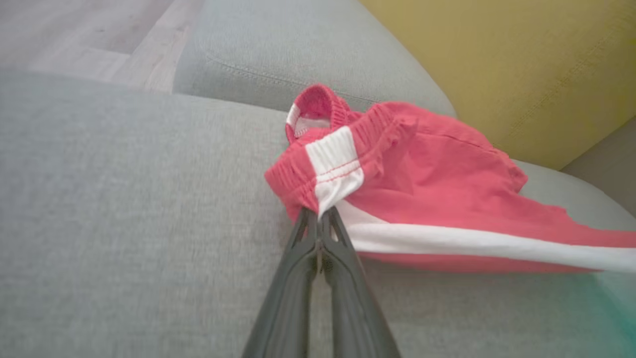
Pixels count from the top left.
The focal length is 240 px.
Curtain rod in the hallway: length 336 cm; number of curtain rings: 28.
I want to know how far the yellow back cushion at <521, 59> is from the camera.
0.455 meters.

Please compute the straight-line distance between the yellow back cushion at <521, 59> and pixel <179, 192>.
0.628 meters.

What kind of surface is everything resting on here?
Grey upholstered fabric

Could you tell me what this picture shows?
A gripper reaches toward a crumpled red garment with white stripes lying on grey upholstery, with a yellow cushioned surface behind it.

Is pixel <105, 193> less than 0.2 meters from the camera? Yes or no?
Yes.

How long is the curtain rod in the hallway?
The curtain rod in the hallway is 336 cm long.

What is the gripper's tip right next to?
The red and white garment

